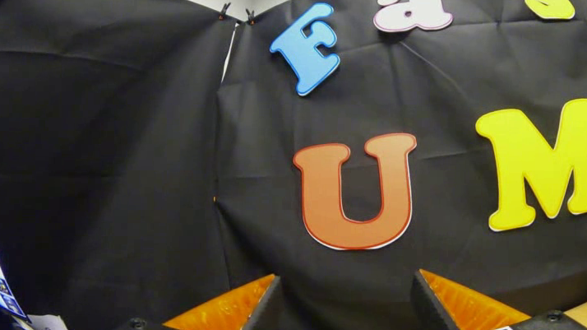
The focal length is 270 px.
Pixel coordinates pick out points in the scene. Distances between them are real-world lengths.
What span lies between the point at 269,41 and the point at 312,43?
0.195m

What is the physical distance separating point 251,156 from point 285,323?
573 mm

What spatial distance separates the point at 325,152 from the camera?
66.3 centimetres

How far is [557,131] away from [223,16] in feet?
3.935

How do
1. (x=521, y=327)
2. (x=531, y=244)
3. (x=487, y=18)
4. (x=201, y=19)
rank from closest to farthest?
(x=521, y=327), (x=531, y=244), (x=487, y=18), (x=201, y=19)

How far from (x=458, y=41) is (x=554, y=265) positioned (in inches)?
26.02

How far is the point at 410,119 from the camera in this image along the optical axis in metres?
0.559

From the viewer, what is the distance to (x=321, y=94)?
0.717m

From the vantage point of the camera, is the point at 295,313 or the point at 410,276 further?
the point at 295,313

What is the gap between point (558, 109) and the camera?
327mm

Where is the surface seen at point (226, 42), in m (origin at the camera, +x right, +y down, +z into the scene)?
(-0.292, -0.543, 0.914)

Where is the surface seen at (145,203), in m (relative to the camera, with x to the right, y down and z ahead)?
(-0.420, 0.117, 0.640)

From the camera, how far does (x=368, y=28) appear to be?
0.652 metres

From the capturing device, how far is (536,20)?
0.341m

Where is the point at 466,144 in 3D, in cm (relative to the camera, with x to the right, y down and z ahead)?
(36.8, -5.2, 46.9)

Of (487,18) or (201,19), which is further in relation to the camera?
(201,19)

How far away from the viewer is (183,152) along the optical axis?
2.460 ft

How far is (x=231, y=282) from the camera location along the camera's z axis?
71.4 centimetres

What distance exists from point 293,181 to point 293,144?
4.68 inches

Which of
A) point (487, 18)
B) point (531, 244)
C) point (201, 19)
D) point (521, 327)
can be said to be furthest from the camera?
point (201, 19)

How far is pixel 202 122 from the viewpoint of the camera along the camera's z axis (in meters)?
0.814

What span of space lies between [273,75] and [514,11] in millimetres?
773

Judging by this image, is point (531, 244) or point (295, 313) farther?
point (295, 313)
